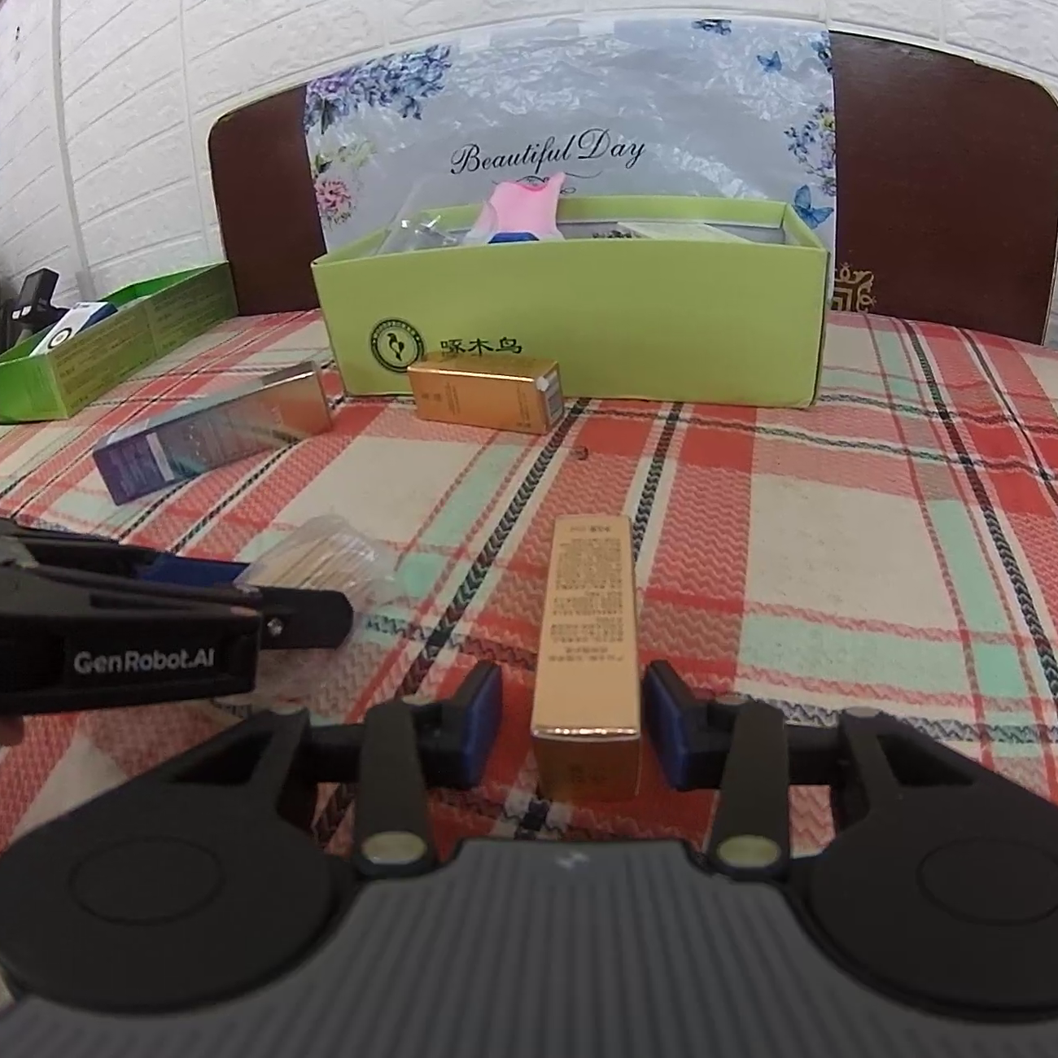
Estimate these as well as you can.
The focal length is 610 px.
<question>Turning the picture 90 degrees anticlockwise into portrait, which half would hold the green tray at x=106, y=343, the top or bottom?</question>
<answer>bottom</answer>
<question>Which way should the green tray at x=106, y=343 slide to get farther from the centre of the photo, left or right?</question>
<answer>left</answer>
